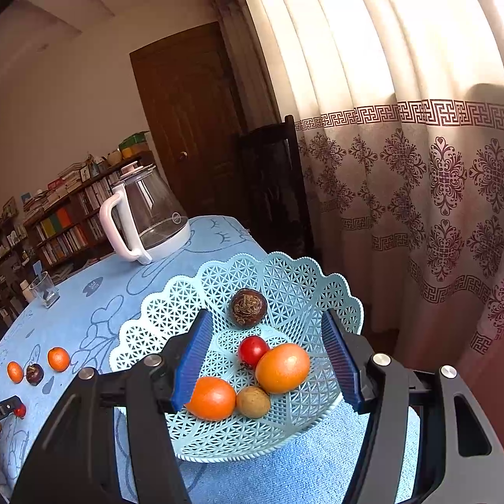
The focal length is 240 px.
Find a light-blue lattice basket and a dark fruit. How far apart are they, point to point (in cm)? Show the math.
Light-blue lattice basket: at (296, 289), depth: about 24.1 cm
Dark fruit: at (249, 305), depth: about 23.2 cm
Gap across the image: about 5.0 cm
Depth gap = 24.1 - 23.2 = 0.9 cm
Straight-line distance = sqrt(gap across the image^2 + depth gap^2) = sqrt(5.0^2 + 0.9^2) = 5.1 cm
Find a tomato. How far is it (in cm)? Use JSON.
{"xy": [253, 347], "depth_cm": 18.6}
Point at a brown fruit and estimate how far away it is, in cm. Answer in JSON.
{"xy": [253, 403], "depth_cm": 14.4}
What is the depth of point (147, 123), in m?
1.62
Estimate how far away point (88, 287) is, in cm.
44.1
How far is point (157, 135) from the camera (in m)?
1.70
